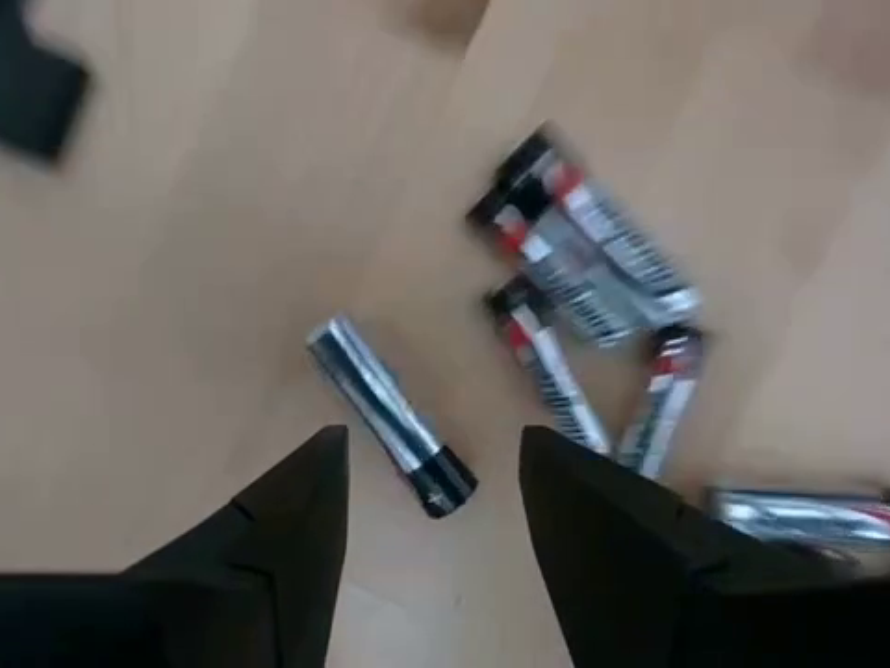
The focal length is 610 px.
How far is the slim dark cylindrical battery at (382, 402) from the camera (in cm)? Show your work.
True size ≈ 5.2 cm
Endpoints: (324, 322), (459, 507)
Apparent size = √((459 - 324)² + (507 - 322)²) = 229 px
Depth = focal length × true size / apparent size = 610 × 5.2 / 229 = 13.9 cm
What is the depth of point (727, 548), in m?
0.06
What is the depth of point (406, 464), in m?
0.14
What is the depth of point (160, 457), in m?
0.15
